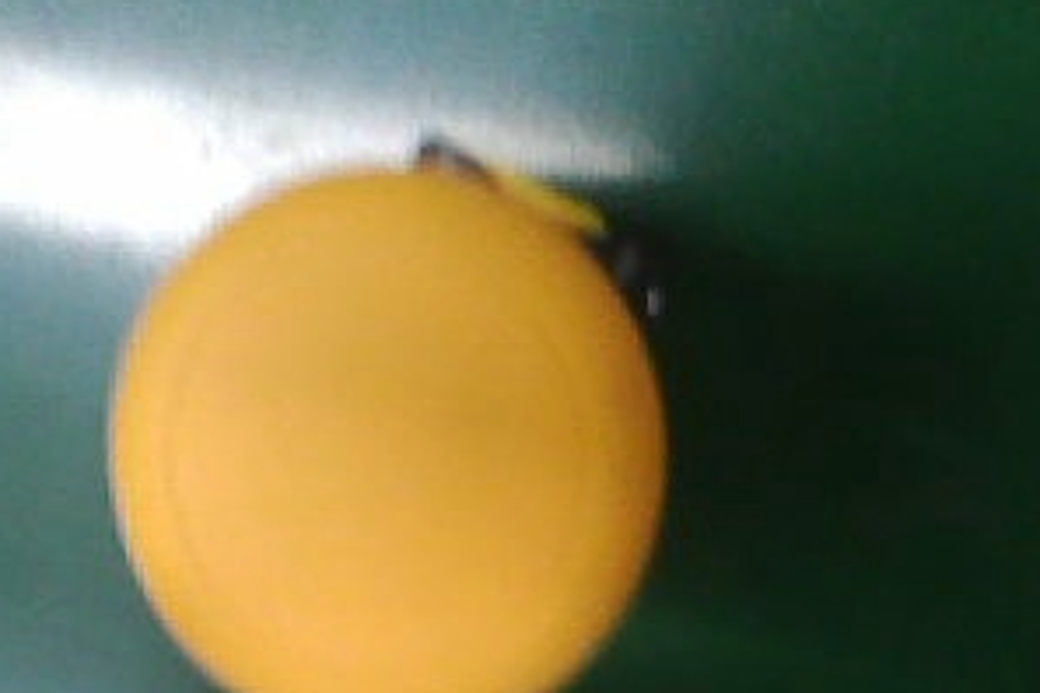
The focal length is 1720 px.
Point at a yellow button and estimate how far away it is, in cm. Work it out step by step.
Location: (386, 411)
Edge pixels: (113, 462), (663, 462)
Size in pixels = 663 - 113 = 550 px
Physical size ≈ 4.0 cm
Distance from the camera = focal length × physical size / size in pixels = 1720 × 4.0 / 550 = 12.5 cm
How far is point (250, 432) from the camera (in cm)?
12.0
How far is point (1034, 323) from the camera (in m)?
0.182
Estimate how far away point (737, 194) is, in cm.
18.5
